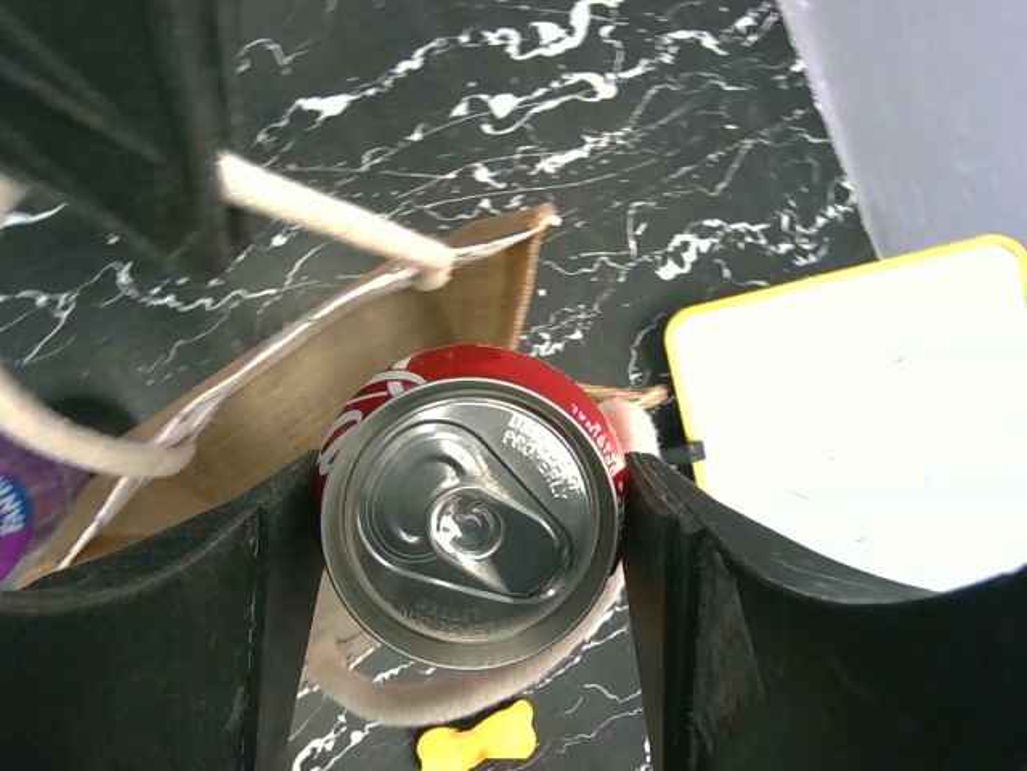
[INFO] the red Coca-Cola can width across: 5.4cm
